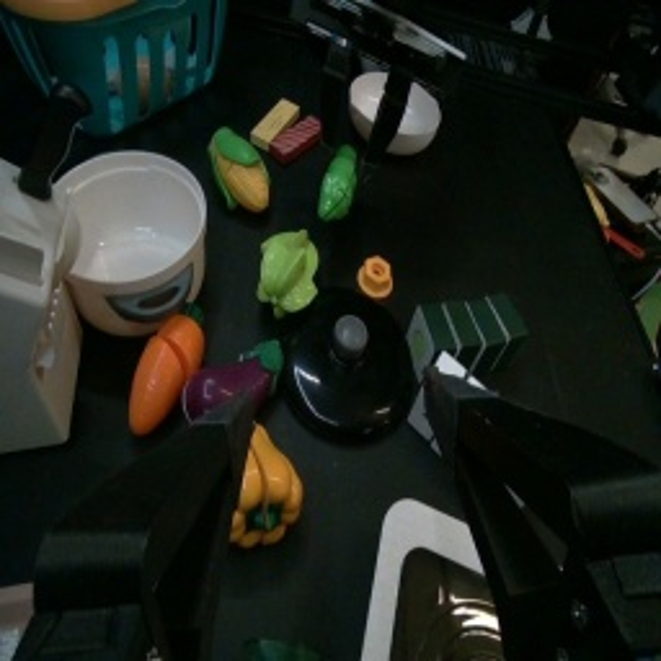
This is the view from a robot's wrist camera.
Question: Which sits in front relative to the camera, the point at [42, 613] or the corn at pixel [241, 171]?
Answer: The point at [42, 613]

Question: Say the depth of the point at [639, 530]. Report lengths in millimeters.
Answer: Approx. 72 millimeters

Question: Give me the direct distance from the point at [584, 515] to the corn at pixel [241, 171]. Report lengths in millimeters.
Answer: Approx. 379 millimeters

Question: what depth is the point at [127, 608] at
Report lengths in millimeters.
Answer: Approx. 69 millimeters

Question: How far into the scene is the point at [584, 515], counting from the camera, in millimeters?
Answer: Approx. 72 millimeters

Question: Say the depth of the point at [83, 600]. Report lengths in millimeters.
Answer: Approx. 68 millimeters

